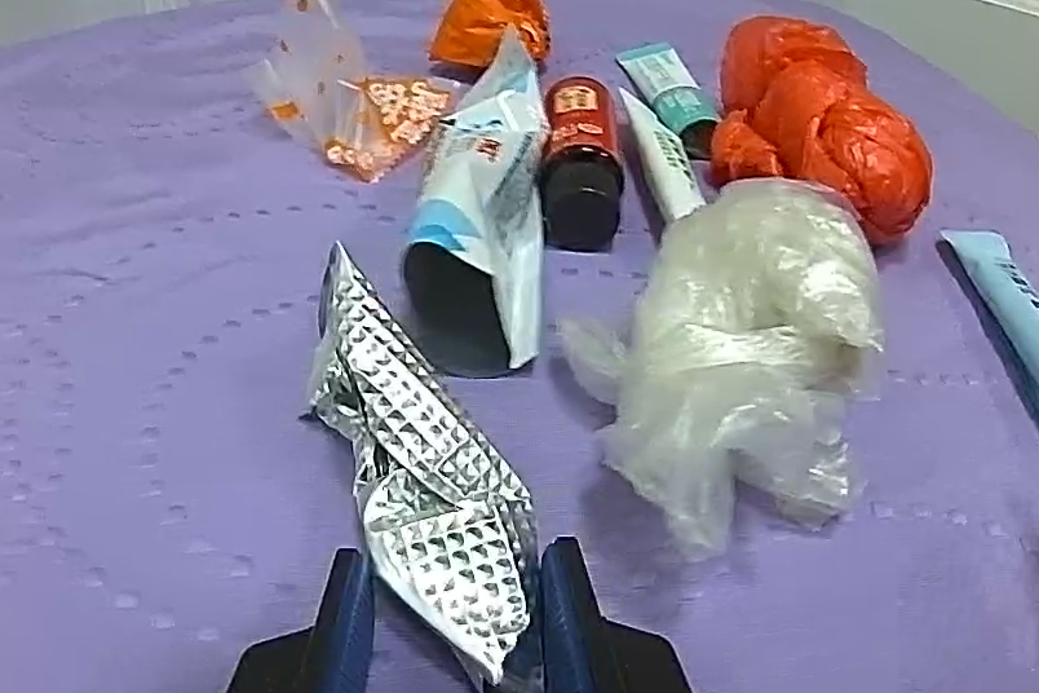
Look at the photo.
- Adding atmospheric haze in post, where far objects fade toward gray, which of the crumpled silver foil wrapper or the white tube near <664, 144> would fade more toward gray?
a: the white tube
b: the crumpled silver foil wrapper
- a
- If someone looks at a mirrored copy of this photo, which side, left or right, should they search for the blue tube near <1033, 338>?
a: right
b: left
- b
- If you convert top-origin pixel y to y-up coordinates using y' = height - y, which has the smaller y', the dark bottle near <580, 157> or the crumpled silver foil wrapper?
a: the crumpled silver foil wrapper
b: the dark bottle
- a
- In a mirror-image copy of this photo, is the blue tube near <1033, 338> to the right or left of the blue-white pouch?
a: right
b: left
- b
